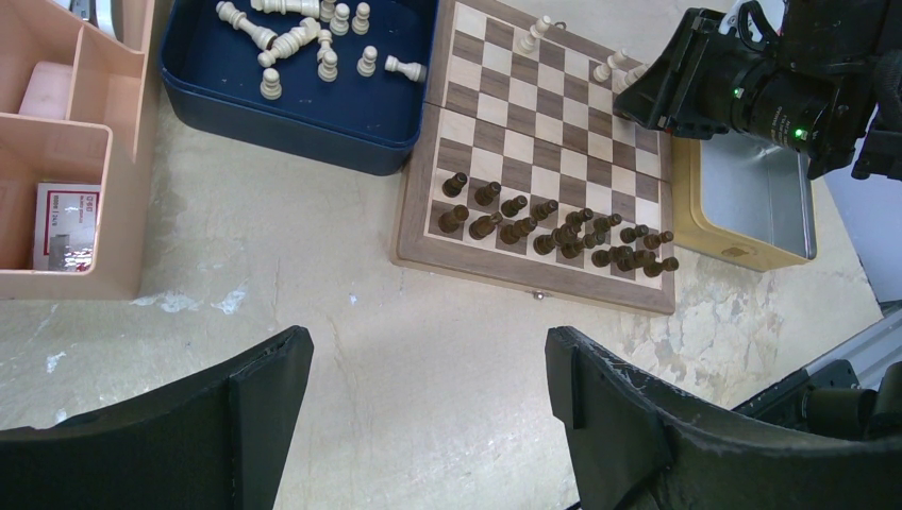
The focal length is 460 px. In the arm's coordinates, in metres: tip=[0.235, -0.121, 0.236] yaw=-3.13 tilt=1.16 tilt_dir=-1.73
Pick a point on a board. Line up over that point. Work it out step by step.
Board: pixel (521, 126)
Spot straight below the gripper: (339, 371)
Error right in the picture: about 0.147 m
Error up in the picture: about 0.228 m
Picture right, in the arm's axes = (cos(yaw), sin(yaw)) = (cos(-3.13), sin(-3.13)) = (-1.000, -0.012)
Picture up, in the arm's axes = (-sin(yaw), cos(yaw)) = (0.012, -1.000)
Move = error right * picture right + error up * picture up = 0.147 * (-1.000, -0.012) + 0.228 * (0.012, -1.000) = (-0.144, -0.230) m
New position = tip + move = (0.235, -0.121) + (-0.144, -0.230) = (0.091, -0.351) m
Length of the move = sqrt((-0.144)^2 + (-0.230)^2) = 0.271 m
Lined up to begin with (within 0.02 m)? 0.271 >= 0.02, so no
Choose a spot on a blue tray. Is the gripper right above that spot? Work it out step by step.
Blue tray: pixel (211, 53)
Spot straight below the gripper: (339, 371)
Error right in the picture: about -0.124 m
Error up in the picture: about 0.243 m
Picture right, in the arm's axes = (cos(yaw), sin(yaw)) = (cos(-3.13), sin(-3.13)) = (-1.000, -0.012)
Picture up, in the arm's axes = (-sin(yaw), cos(yaw)) = (0.012, -1.000)
Move = error right * picture right + error up * picture up = -0.124 * (-1.000, -0.012) + 0.243 * (0.012, -1.000) = (0.127, -0.242) m
New position = tip + move = (0.235, -0.121) + (0.127, -0.242) = (0.362, -0.363) m
Length of the move = sqrt(0.127^2 + (-0.242)^2) = 0.273 m
Lined up (within 0.02 m)? 0.273 >= 0.02, so no
